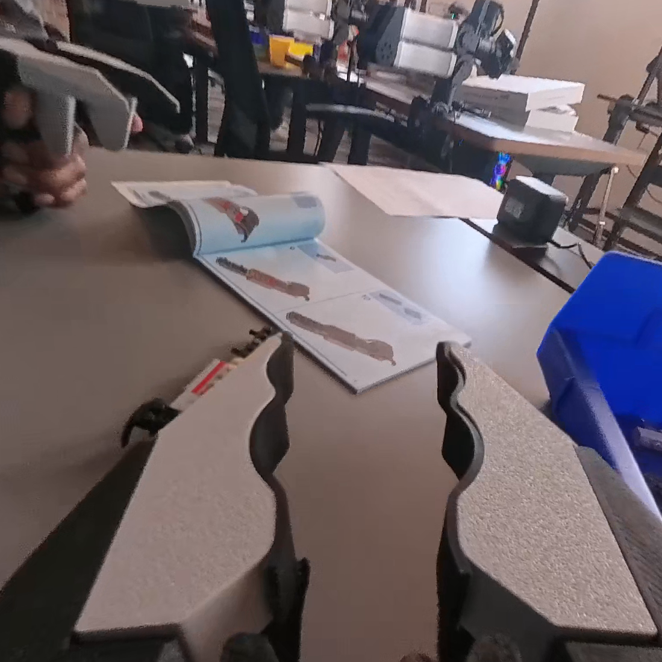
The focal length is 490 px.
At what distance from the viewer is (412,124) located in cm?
146.9

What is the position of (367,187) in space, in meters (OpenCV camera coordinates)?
(0.053, -0.188, 0.682)

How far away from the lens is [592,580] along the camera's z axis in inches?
2.46

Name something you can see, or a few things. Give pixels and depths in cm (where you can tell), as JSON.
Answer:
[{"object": "booklet", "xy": [325, 304], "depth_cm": 38.2}, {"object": "model", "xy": [206, 382]}]

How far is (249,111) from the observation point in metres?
1.45

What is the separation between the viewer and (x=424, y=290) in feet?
1.44

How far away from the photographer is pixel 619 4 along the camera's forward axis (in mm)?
3730

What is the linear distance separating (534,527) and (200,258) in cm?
37.2

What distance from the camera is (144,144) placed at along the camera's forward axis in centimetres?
303.8

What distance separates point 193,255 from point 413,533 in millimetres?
289

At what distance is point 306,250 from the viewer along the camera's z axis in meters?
0.46

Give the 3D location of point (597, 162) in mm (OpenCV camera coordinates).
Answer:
(850, -523, 1544)

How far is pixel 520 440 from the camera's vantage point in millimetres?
91
